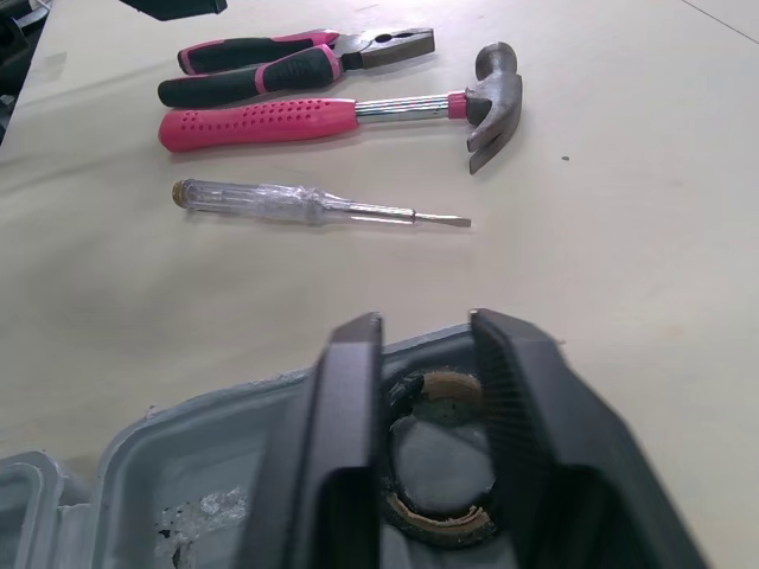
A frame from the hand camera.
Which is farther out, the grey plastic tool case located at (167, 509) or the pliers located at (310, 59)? pliers
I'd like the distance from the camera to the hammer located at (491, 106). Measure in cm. 20.9
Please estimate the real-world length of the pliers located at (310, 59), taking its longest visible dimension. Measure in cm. 15.8
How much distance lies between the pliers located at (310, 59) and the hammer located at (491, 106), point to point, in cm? 10.7
